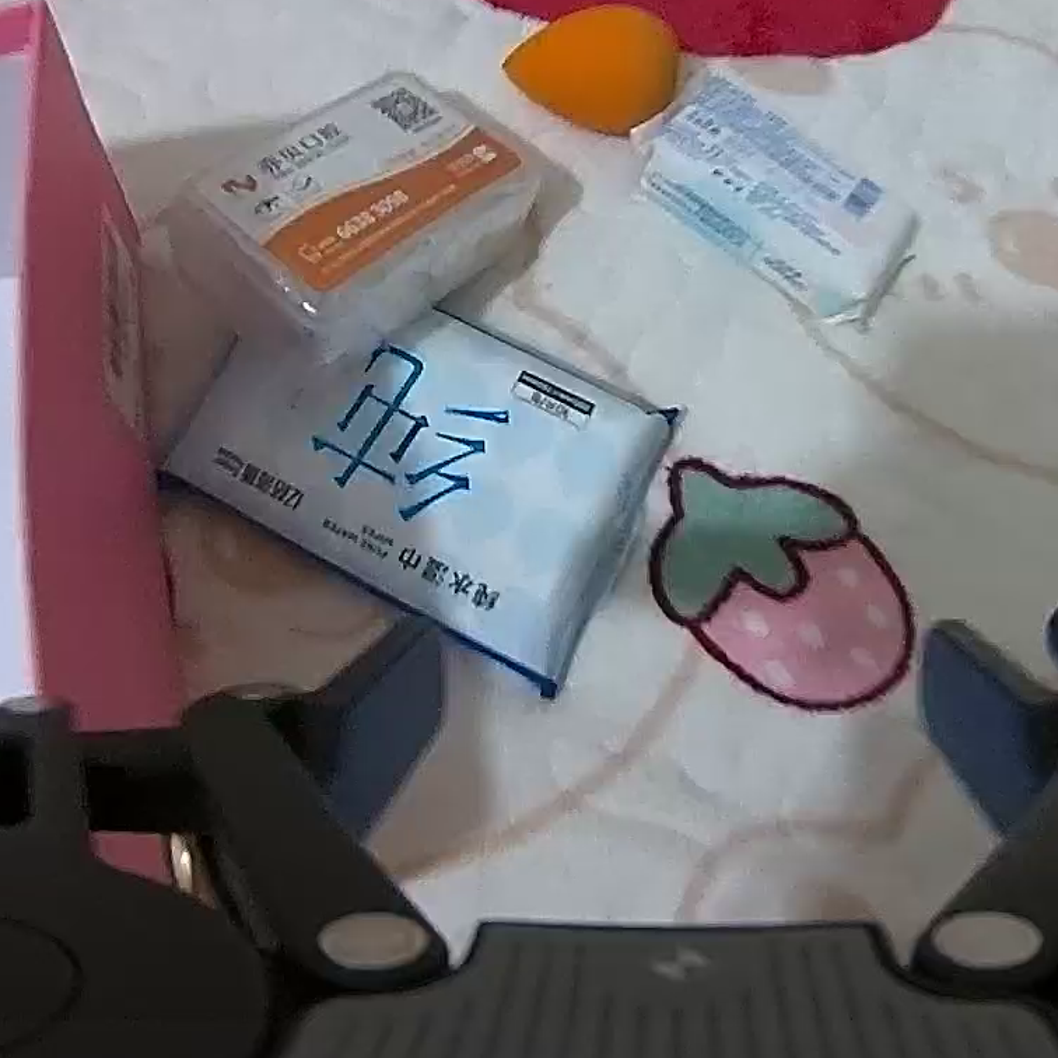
(1) Down or up in the picture: which way must the orange-labelled tissue pack at (370, 219) go to end up at the pink box at (90, 400)?
Solution: down
(2) Camera-relative depth: does the pink box at (90, 400) move closer or farther to get to the small blue-white pack at (776, 203)?
Solution: farther
(3) For the orange-labelled tissue pack at (370, 219), the stationary target, which direction must the orange sponge be moved horizontally in the image?
Solution: left
(4) If you use the small blue-white pack at (776, 203) as a reference, is the orange sponge on the left or the right in the photo?
Solution: left
(5) In the picture, would the pink box at (90, 400) be moved right or left to get to the orange-labelled tissue pack at (370, 219)?
Solution: right
